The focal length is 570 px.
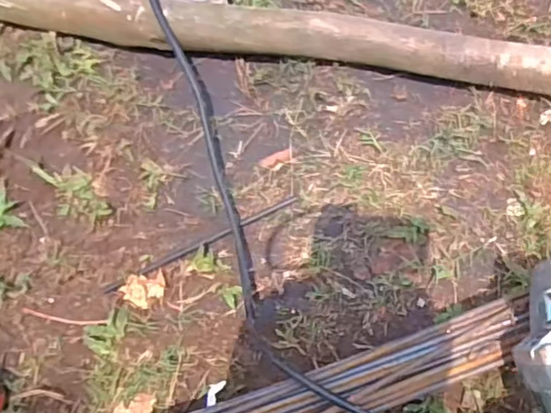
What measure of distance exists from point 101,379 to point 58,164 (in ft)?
0.626

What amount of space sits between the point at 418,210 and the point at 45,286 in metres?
0.329

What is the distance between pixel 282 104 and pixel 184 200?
121mm

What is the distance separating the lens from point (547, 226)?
0.471m

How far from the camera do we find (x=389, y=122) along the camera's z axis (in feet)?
1.680

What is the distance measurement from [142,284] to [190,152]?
0.124m

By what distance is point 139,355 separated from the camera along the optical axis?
1.660ft

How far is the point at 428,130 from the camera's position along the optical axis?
0.504 meters

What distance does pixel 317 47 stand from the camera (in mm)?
499

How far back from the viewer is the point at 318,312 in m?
0.490

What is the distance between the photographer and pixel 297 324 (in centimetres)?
49.0

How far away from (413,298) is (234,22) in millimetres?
278

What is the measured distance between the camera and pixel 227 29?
1.680ft

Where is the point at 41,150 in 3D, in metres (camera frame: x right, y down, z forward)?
(-0.198, -0.045, 0.558)

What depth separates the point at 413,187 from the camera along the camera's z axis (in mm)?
496

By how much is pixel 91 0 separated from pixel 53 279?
9.41 inches

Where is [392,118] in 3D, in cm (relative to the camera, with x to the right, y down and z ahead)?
(10.9, -7.9, 51.2)

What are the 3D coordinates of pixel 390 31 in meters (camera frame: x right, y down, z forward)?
(0.102, -0.148, 0.492)
